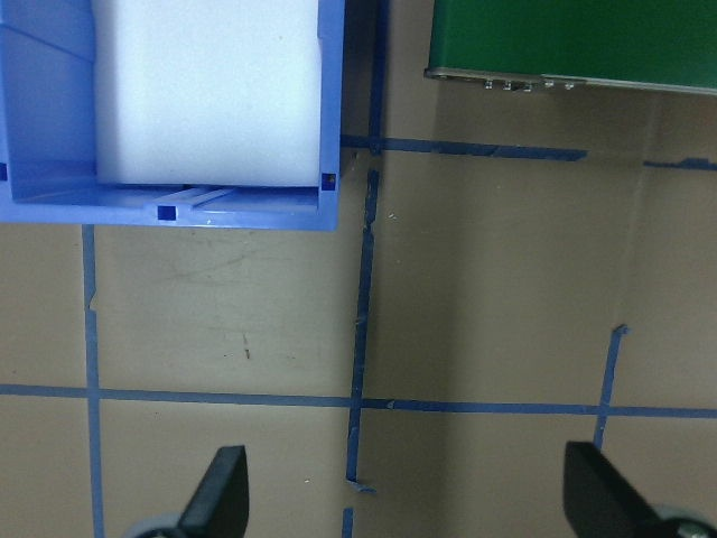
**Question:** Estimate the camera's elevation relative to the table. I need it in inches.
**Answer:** 17.8 inches

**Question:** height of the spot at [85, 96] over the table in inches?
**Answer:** 1.8 inches

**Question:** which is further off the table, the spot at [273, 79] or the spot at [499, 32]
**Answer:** the spot at [499, 32]

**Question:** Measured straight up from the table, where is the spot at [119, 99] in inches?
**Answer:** 1.2 inches

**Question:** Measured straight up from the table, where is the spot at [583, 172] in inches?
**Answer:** 0.0 inches

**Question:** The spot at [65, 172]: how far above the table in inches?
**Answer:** 3.0 inches

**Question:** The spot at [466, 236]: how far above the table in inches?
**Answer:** 0.0 inches

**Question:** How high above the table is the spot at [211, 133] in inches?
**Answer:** 1.2 inches

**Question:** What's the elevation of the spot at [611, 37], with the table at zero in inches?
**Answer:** 2.6 inches

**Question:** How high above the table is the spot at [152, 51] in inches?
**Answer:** 1.2 inches

